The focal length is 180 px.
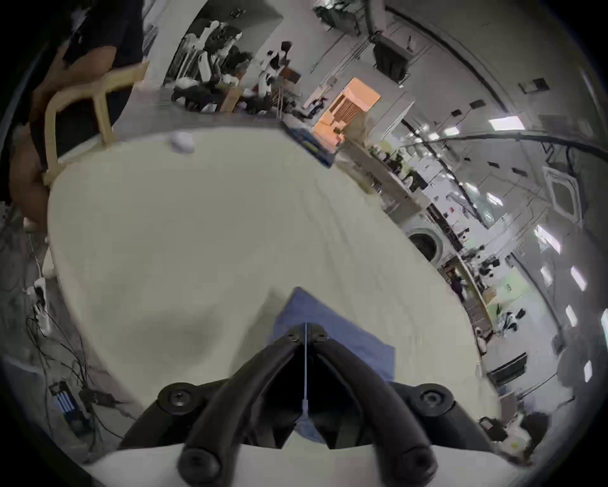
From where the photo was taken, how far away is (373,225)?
67.8cm

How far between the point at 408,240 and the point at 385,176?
0.64 m

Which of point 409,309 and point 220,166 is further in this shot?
point 409,309

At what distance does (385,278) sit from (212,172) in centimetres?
49.8

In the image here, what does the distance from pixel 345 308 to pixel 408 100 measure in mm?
6662

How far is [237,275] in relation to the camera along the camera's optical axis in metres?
0.22

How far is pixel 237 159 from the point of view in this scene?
0.38 meters

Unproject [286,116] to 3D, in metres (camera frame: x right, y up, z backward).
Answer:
(-0.354, 2.542, -3.011)

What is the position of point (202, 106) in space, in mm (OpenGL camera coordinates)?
(-1247, 1688, -1545)

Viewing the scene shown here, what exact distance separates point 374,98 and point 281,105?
3310 millimetres

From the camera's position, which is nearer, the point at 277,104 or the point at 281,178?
the point at 281,178

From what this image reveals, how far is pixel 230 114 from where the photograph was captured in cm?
211.9

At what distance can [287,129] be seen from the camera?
2.466 feet

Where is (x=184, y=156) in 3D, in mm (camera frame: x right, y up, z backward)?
(-238, 175, -280)

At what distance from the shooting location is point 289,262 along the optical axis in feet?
0.96

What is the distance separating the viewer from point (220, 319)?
0.582 feet

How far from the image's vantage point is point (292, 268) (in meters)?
0.29

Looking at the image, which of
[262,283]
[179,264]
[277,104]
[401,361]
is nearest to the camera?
[179,264]

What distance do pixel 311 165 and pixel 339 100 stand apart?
615.5 cm

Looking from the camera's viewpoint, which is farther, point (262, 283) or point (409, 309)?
point (409, 309)

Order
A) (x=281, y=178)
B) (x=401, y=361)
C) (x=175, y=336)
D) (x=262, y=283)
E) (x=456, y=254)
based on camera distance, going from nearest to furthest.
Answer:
1. (x=175, y=336)
2. (x=262, y=283)
3. (x=401, y=361)
4. (x=281, y=178)
5. (x=456, y=254)

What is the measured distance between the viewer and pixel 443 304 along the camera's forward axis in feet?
2.41

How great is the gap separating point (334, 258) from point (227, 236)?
220 mm
